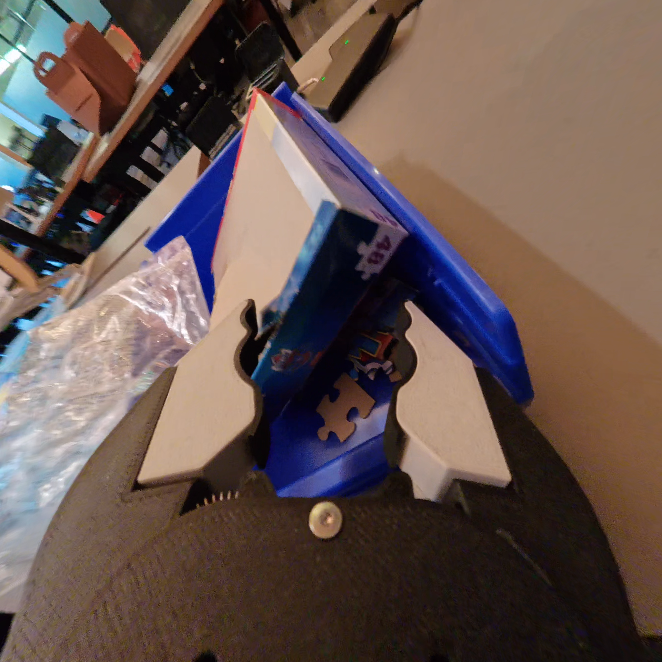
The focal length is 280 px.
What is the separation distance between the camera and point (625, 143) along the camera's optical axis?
17.0 cm

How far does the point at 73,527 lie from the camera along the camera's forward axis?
0.052 metres

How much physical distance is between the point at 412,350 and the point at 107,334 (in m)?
0.245

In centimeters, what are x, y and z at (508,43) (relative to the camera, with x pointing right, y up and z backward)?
(15.9, 25.8, -24.9)

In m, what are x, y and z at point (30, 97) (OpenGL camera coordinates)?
(-4.631, 3.600, -4.281)

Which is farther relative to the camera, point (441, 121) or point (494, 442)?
point (441, 121)

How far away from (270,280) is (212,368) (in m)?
0.069

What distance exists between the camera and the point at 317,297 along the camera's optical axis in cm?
12.5

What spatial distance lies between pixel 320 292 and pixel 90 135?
8.815 ft

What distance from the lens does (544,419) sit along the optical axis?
0.479 ft

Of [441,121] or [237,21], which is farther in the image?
[237,21]

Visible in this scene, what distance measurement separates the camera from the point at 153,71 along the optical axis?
140.8cm

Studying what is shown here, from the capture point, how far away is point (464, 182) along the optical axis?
0.735 ft

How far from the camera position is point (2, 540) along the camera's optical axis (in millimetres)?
202

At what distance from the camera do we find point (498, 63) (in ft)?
0.811

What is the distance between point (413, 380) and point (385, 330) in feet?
0.316

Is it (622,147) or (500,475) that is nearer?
(500,475)
